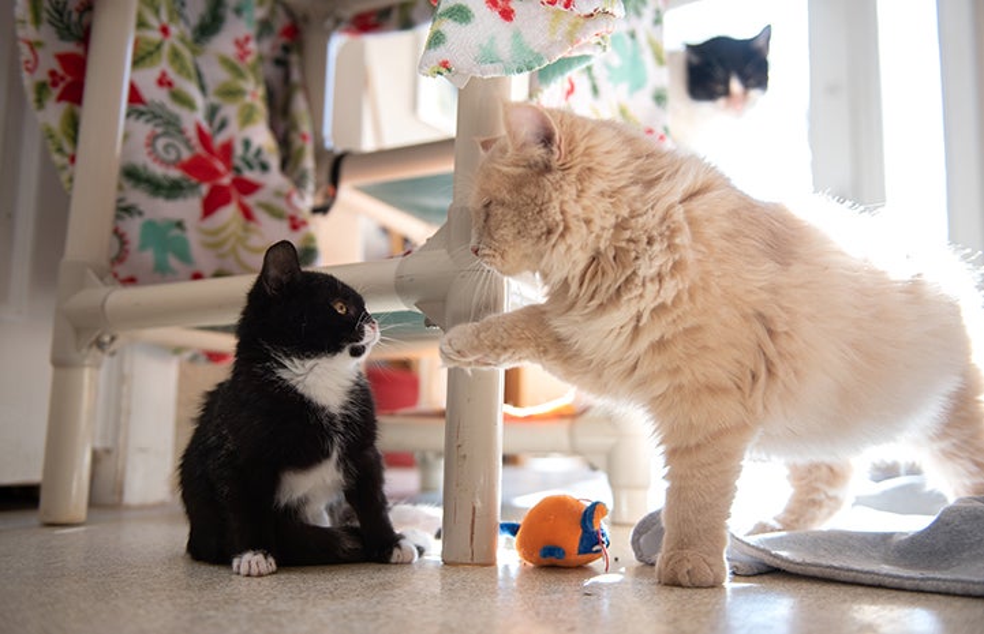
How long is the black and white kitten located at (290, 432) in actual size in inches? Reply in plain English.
Judging from the image, the black and white kitten located at (290, 432) is about 9.6 inches long.

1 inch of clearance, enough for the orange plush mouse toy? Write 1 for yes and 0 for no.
0

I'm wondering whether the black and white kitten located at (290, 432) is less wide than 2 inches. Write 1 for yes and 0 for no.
0

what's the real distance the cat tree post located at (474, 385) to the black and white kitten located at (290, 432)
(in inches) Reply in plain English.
The Euclidean distance from the cat tree post located at (474, 385) to the black and white kitten located at (290, 432) measures 5.7 inches.

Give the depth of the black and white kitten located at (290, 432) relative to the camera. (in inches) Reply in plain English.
Looking through the camera, the black and white kitten located at (290, 432) is about 36.1 inches away.

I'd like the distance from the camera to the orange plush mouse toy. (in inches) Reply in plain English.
The photo places the orange plush mouse toy at a depth of 36.8 inches.

